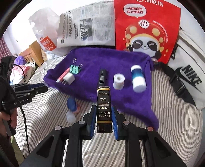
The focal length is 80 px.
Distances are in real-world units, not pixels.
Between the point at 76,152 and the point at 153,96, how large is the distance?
0.22 meters

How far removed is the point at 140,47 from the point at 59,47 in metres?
0.35

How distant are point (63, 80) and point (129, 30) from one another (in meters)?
0.29

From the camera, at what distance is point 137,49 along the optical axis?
0.826 ft

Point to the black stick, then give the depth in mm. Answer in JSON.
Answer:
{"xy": [102, 77], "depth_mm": 229}

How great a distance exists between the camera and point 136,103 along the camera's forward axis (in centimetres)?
18.3

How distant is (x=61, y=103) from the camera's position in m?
0.21

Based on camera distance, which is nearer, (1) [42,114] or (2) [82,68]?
(1) [42,114]

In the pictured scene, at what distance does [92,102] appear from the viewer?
20.2 centimetres

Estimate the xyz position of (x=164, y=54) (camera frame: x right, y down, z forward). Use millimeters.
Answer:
(228, -125, 212)

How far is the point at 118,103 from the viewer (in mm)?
156

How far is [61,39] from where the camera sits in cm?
27.4

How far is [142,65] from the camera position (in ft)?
0.82

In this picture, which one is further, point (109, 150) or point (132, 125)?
point (109, 150)

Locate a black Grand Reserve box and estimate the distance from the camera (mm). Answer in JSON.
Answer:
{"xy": [103, 103], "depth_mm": 123}

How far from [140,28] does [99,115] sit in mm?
281

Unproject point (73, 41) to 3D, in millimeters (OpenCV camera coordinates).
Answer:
(-141, -209, 296)

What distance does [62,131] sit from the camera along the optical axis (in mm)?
62

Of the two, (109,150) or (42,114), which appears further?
(42,114)
